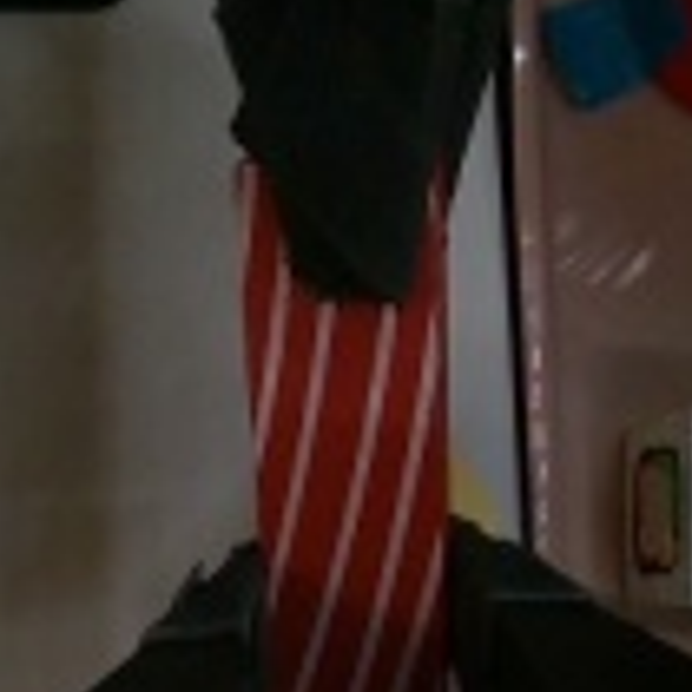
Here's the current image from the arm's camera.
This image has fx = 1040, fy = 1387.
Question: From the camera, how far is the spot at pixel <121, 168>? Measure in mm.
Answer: 270

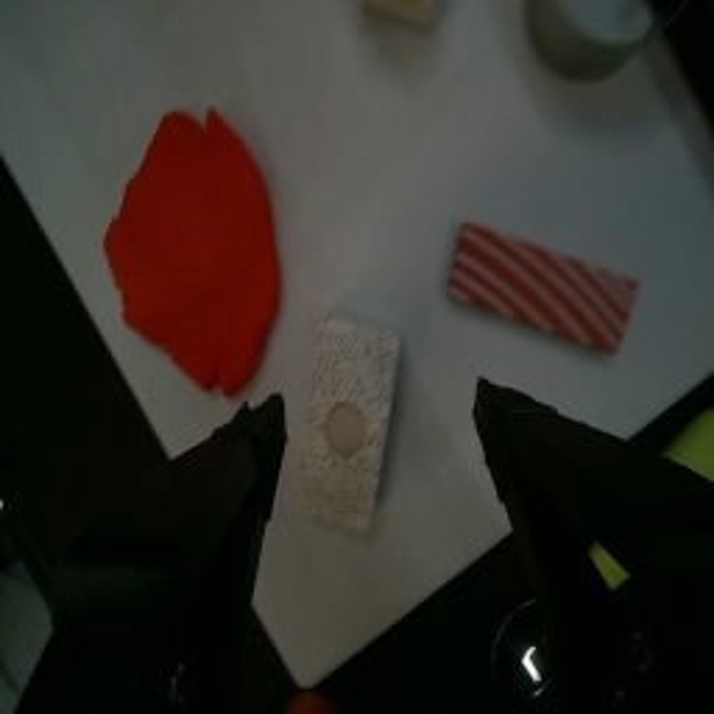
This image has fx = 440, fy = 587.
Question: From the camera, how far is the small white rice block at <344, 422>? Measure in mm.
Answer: 198

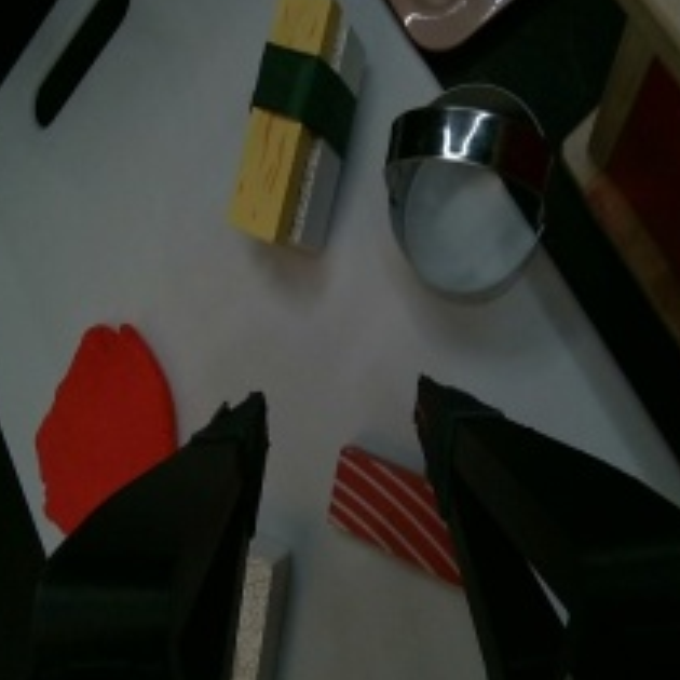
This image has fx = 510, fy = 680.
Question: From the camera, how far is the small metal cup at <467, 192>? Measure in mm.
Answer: 214

